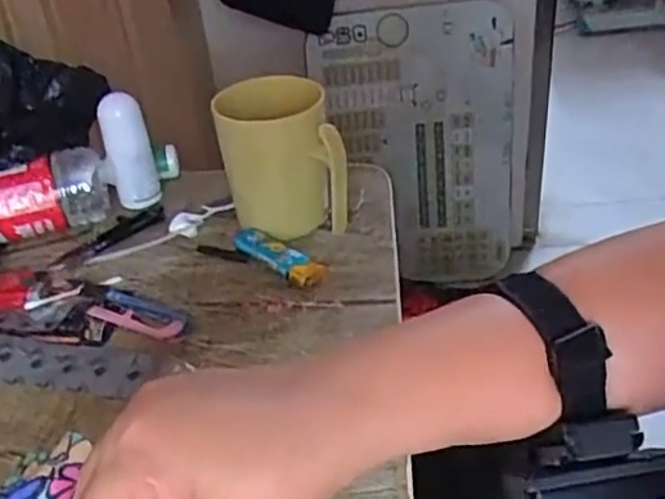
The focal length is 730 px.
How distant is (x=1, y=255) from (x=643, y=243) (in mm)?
476

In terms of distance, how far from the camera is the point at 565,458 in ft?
0.929

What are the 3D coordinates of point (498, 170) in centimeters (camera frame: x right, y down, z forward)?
(35.9, -17.1, 158.8)

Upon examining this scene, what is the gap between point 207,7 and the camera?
1.320 metres

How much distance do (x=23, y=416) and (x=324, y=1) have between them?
1100mm

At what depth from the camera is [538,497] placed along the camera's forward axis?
10.98 inches

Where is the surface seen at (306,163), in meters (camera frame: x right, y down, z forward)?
(-0.019, -0.062, 0.530)

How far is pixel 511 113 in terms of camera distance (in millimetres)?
1562

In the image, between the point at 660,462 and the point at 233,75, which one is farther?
the point at 233,75

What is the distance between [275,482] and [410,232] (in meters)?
1.362

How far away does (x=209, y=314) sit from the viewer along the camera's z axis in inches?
19.88

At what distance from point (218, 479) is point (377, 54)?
4.183 feet

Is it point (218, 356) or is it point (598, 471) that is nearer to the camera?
point (598, 471)

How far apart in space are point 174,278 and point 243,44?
926mm

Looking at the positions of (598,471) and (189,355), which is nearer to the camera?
(598,471)

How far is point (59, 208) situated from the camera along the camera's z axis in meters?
0.583

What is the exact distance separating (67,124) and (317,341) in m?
0.300

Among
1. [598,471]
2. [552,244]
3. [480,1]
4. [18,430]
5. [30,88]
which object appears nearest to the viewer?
[598,471]

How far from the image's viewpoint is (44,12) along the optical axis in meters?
0.690

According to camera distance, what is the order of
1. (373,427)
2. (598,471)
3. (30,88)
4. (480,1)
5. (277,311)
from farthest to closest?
(480,1), (30,88), (277,311), (598,471), (373,427)

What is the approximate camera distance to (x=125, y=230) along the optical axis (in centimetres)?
60.2

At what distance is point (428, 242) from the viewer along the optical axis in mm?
1594

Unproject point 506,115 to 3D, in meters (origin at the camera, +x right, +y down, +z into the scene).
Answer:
(0.367, -0.284, 1.551)
